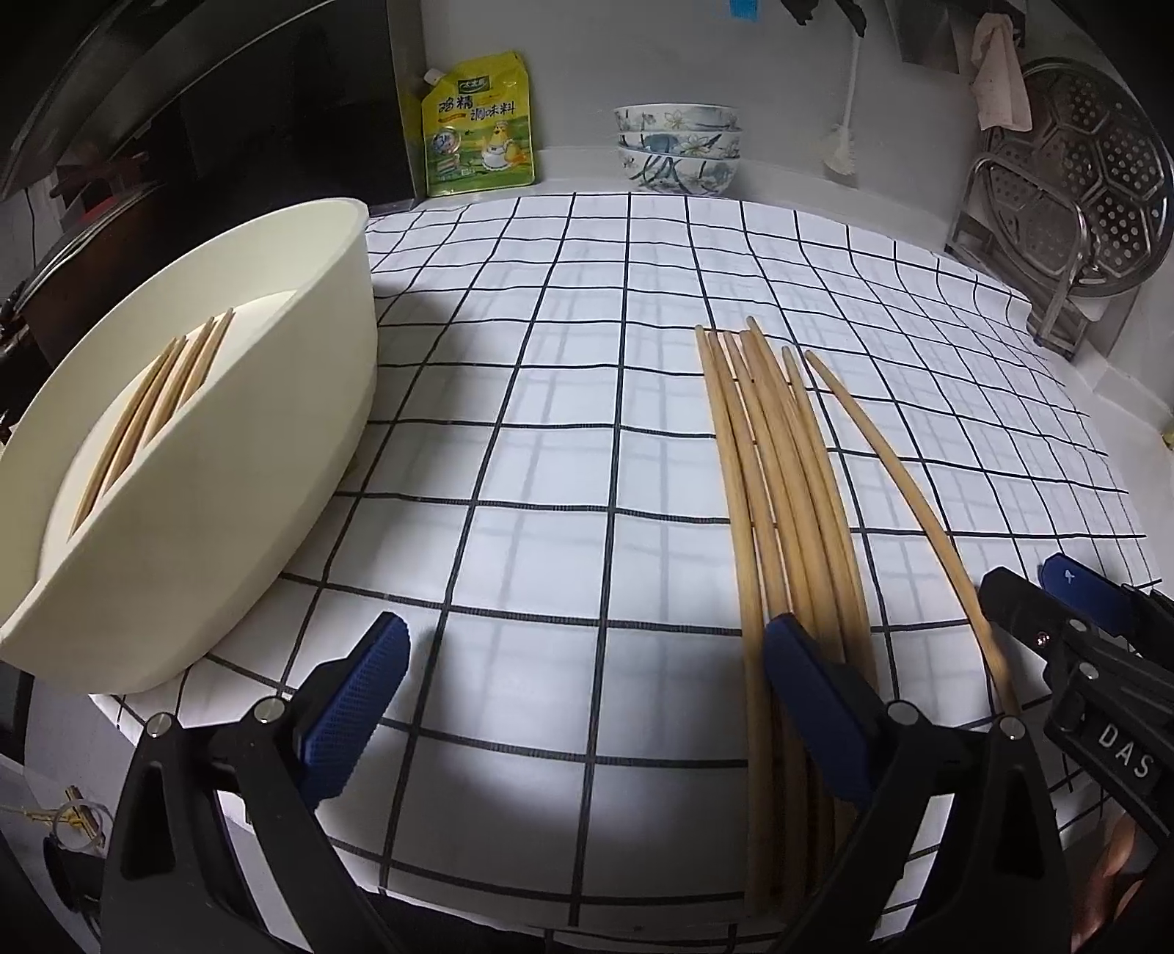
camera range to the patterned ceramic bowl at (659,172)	31.3 cm.
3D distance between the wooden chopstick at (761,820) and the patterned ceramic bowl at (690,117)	43.0 cm.
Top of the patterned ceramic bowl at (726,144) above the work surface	7.7 cm.
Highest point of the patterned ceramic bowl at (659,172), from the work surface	5.2 cm.
